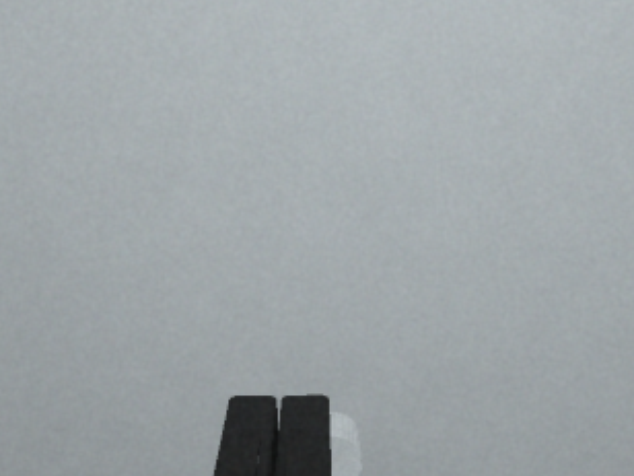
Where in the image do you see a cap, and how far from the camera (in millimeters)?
(344, 450), 175 millimeters

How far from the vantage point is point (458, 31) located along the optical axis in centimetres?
16.7

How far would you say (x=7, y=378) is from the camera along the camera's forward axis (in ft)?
0.623

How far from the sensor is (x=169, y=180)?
177 mm

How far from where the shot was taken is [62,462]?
0.195m

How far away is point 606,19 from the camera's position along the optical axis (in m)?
0.165
